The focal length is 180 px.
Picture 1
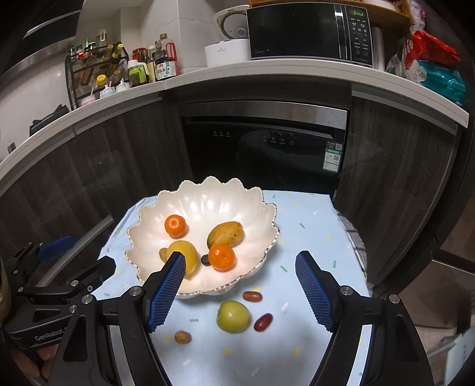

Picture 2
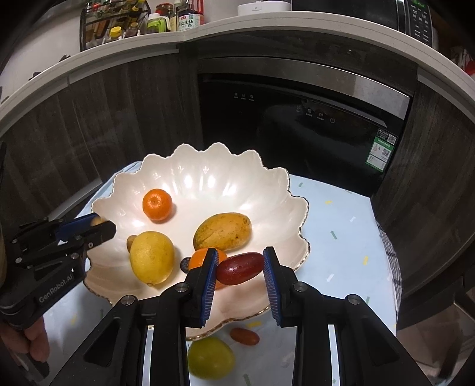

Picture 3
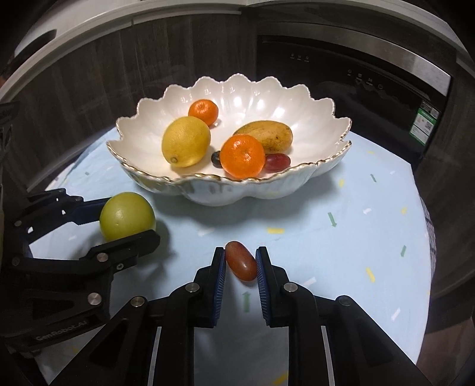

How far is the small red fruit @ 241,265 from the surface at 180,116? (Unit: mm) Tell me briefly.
It comes to 260 millimeters.
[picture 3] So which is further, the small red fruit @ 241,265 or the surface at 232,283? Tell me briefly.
The surface at 232,283, by depth.
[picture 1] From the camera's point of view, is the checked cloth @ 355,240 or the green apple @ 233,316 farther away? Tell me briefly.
Farther: the checked cloth
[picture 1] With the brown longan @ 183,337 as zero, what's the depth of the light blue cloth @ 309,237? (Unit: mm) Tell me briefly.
146 millimeters, approximately.
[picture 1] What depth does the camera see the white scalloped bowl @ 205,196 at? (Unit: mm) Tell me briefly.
It's roughly 420 millimeters from the lens.
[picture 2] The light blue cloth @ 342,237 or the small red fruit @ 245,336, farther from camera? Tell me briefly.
That would be the light blue cloth.
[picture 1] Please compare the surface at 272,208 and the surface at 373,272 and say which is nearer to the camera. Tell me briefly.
The surface at 272,208, by the look of it.
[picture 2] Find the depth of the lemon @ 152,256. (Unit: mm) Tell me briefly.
Close to 167 millimeters.
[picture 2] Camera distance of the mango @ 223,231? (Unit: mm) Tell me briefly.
Maybe 209 millimeters.
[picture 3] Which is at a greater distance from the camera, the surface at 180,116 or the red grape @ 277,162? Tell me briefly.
The farther one is the surface at 180,116.
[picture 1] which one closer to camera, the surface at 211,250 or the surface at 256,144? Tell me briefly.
It looks like the surface at 211,250 is nearer.
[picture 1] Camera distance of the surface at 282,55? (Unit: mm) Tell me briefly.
465 millimeters from the camera.
